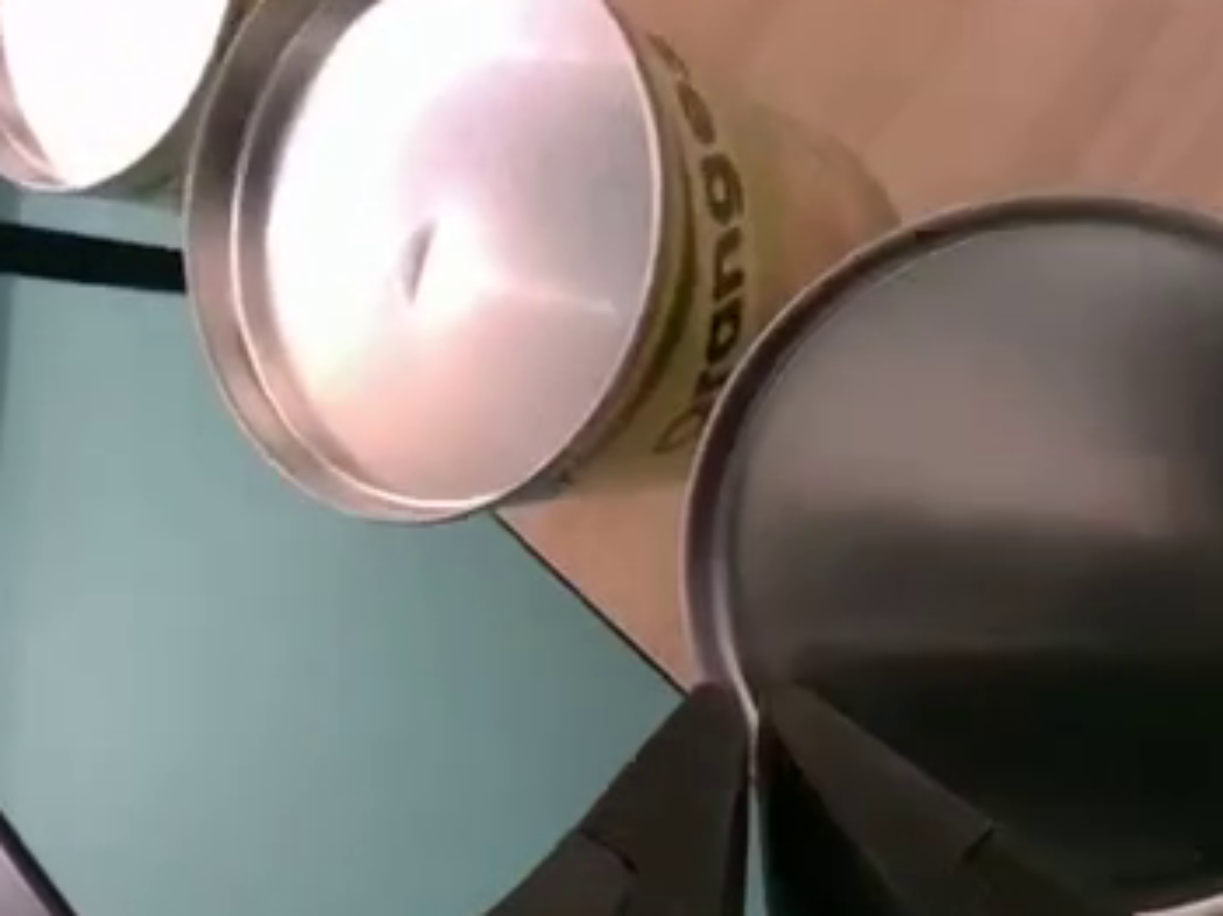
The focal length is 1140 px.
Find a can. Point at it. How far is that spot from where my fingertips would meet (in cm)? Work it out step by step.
Where the fingertips would meet: at (751, 734), depth ~ 11.0 cm
Can: at (508, 222), depth ~ 12.3 cm
Forward = object depth - fingertip depth = 12.3 - 11.0 = 1.3 cm
Right of the fingertips ~ -2.5 cm
Down from the fingertips ~ -5.3 cm
Straight-line distance = sqrt(forward**2 + right**2 + down**2) = sqrt(1.3**2 + (-2.5)**2 + (-5.3)**2) = 6.0 cm
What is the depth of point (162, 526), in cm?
35.6
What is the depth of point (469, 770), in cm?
30.7
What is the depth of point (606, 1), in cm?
11.0
